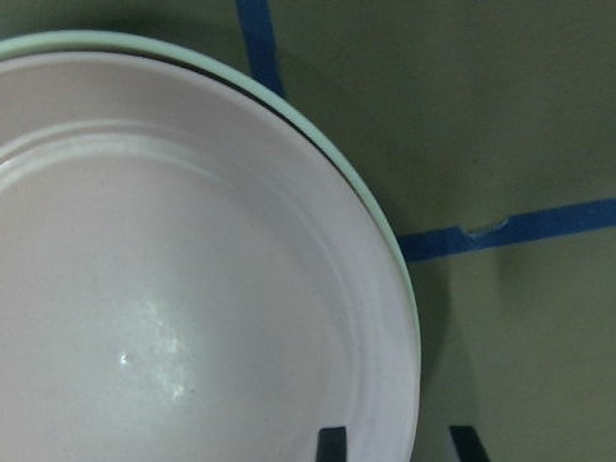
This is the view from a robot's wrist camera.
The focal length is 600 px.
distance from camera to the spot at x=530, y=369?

About 22.0cm

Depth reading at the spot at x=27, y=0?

About 20.9cm

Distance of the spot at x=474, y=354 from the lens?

About 22.2cm

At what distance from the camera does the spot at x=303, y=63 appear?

About 20.4cm

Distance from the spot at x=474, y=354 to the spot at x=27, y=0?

About 19.8cm

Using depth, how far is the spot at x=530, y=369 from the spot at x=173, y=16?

About 17.8cm

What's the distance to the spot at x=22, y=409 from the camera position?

About 23.7cm

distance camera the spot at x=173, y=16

About 20.6cm

